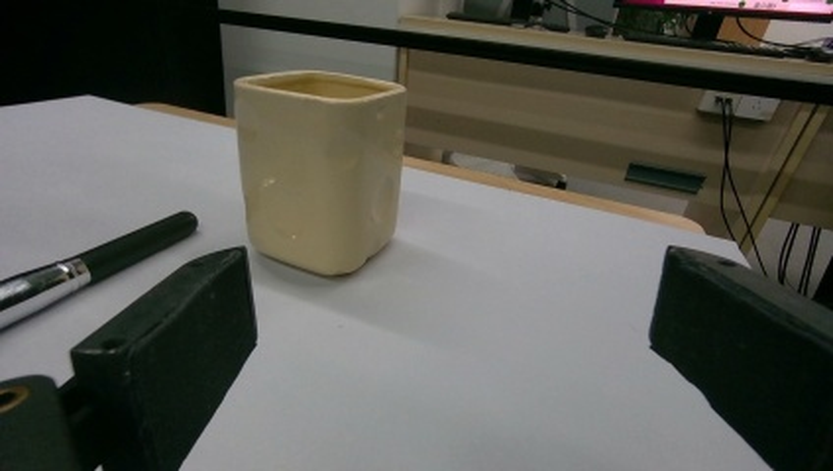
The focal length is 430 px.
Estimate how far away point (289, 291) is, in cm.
25.2
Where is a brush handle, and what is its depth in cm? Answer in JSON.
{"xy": [97, 260], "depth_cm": 23.9}
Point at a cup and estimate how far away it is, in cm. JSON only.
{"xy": [321, 171], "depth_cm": 22.6}
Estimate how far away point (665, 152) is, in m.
1.243
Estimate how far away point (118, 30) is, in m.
1.206
